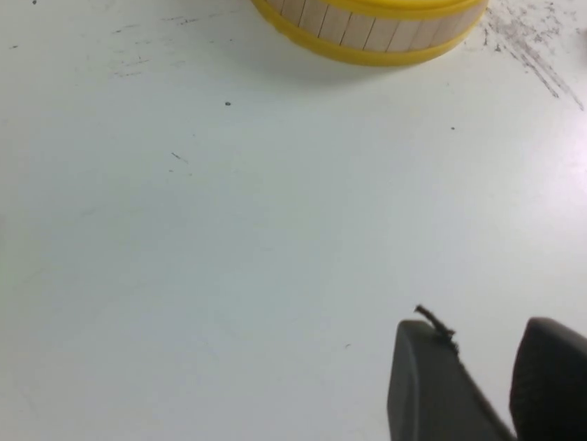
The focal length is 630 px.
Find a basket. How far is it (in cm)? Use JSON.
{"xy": [359, 26], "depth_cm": 48.0}
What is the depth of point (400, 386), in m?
0.110
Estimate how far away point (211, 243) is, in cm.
43.2
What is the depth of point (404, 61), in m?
0.515
